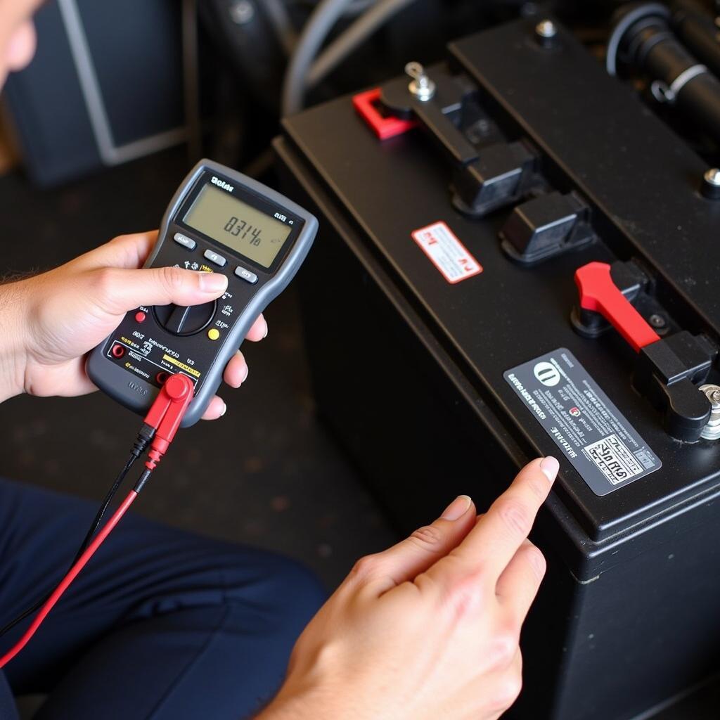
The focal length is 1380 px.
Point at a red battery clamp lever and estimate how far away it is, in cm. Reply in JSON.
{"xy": [612, 304], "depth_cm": 87.9}
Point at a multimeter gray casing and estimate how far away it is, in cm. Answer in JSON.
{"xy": [218, 320], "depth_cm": 90.4}
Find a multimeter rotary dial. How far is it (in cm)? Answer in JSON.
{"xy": [185, 318], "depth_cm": 90.6}
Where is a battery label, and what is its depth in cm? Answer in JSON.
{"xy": [582, 421], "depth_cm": 85.8}
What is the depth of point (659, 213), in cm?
93.7
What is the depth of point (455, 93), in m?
1.009
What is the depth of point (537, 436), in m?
0.851
